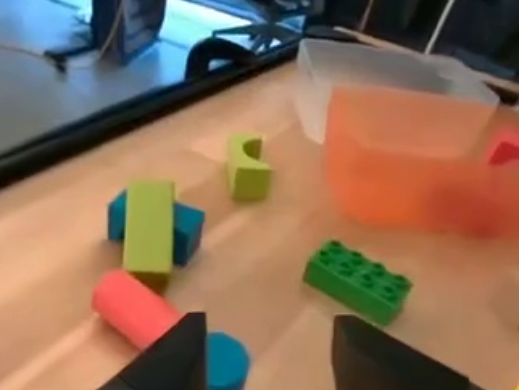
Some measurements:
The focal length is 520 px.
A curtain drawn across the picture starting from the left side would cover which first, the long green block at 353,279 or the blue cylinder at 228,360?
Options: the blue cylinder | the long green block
the blue cylinder

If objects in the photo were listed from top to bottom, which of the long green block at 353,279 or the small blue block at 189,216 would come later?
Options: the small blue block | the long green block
the long green block

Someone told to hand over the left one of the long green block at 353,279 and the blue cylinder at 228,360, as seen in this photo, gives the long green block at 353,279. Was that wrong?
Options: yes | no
yes

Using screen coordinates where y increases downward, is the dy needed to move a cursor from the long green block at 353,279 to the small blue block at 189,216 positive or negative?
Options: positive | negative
negative

